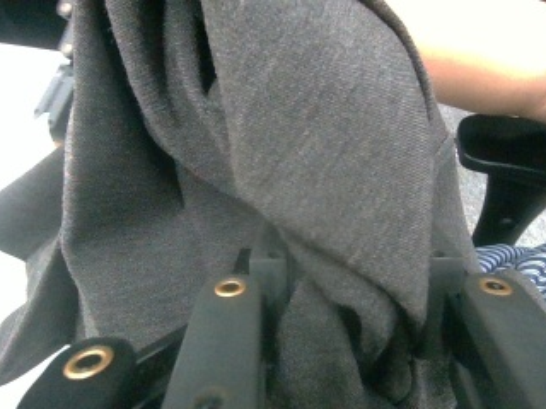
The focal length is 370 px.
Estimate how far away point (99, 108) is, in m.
0.09
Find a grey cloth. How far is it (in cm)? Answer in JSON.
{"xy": [256, 120], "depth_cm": 7.7}
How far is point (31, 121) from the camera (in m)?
0.38
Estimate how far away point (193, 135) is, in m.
0.09
